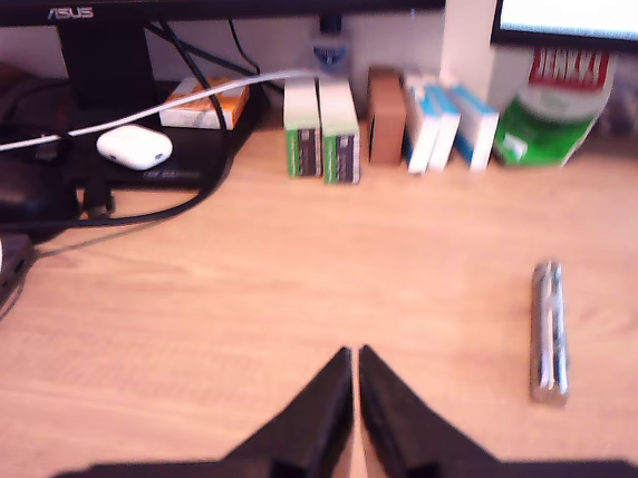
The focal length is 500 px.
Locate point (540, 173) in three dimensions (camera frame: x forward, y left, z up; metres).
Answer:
(0.465, -0.206, 0.061)

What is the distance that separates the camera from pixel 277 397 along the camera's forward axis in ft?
0.842

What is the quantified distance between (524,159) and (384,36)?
0.212 meters

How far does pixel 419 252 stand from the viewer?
1.188 feet

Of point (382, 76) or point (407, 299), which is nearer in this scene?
point (407, 299)

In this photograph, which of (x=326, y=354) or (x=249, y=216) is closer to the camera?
(x=326, y=354)

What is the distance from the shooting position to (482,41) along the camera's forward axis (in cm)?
54.8

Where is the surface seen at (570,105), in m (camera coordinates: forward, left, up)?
(0.489, -0.246, 0.131)

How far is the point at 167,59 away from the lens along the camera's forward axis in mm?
625

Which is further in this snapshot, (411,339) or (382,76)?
(382,76)

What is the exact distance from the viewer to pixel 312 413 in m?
0.094

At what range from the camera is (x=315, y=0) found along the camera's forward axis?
456 millimetres

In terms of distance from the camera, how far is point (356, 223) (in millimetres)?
397

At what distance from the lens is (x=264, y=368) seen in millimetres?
273

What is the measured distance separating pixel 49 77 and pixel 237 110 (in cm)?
28.5

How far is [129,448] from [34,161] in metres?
0.315

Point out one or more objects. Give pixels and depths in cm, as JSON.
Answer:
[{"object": "pointer", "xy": [549, 333], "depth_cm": 26.8}]

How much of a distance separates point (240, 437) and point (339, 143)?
26.5 centimetres
